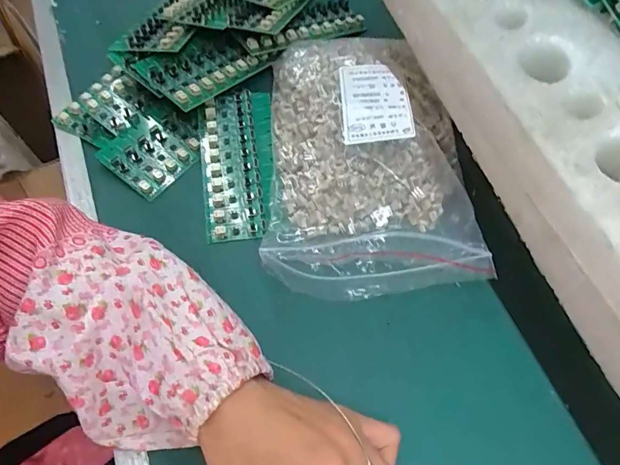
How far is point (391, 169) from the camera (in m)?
0.308
